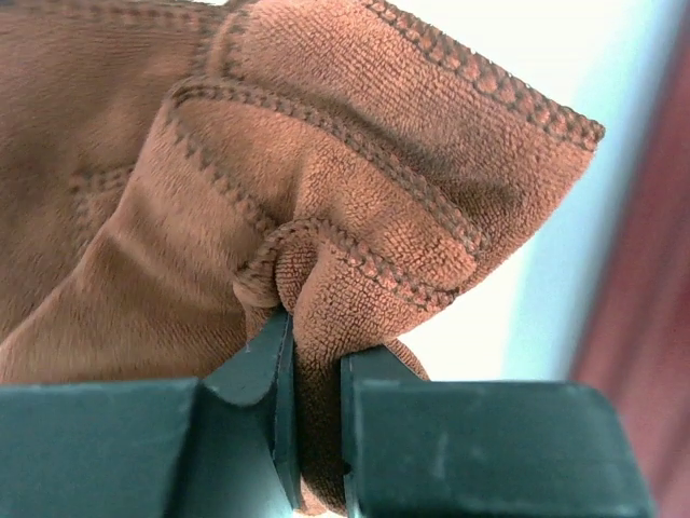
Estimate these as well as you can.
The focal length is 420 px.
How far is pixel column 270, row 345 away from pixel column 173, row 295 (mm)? Approx. 40 millimetres.
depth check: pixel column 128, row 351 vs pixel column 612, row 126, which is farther Pixel column 612, row 126.
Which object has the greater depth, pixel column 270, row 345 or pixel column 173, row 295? Pixel column 173, row 295.
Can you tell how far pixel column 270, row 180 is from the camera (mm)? Approx. 107 millimetres.
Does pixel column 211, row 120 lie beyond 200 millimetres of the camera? No.
